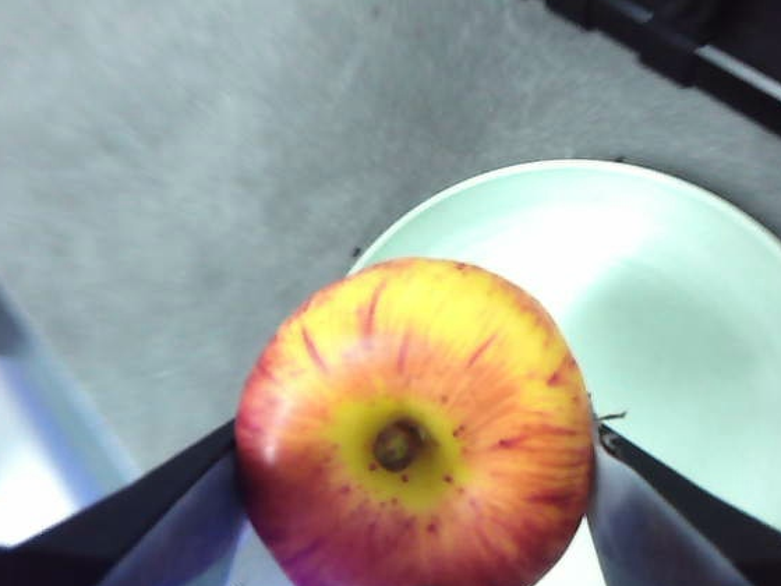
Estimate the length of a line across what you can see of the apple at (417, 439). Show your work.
Physical size: about 6.8 cm
Opposite edges: (237, 454), (589, 426)
Apparent size = sqrt((589 - 237)^2 + (454 - 426)^2) = 353 px
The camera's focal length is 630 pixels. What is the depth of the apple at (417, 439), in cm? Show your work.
Depth = focal length * physical size / apparent size = 630 * 6.8 / 353 = 12.1 cm
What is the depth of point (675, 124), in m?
0.26
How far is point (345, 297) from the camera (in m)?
0.13
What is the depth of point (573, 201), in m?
0.25
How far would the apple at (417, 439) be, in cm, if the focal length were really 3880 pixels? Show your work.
Depth = focal length * physical size / apparent size = 3880 * 6.8 / 353 = 74.7 cm
